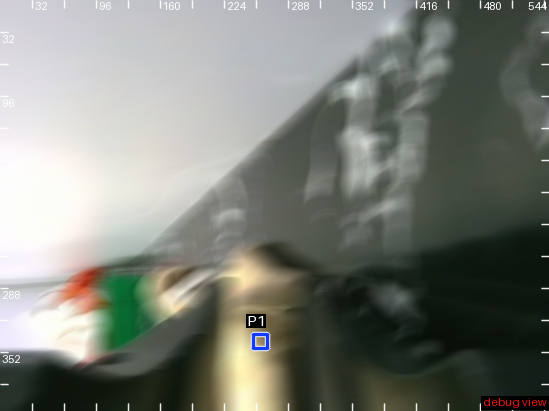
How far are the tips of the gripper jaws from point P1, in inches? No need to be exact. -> 1
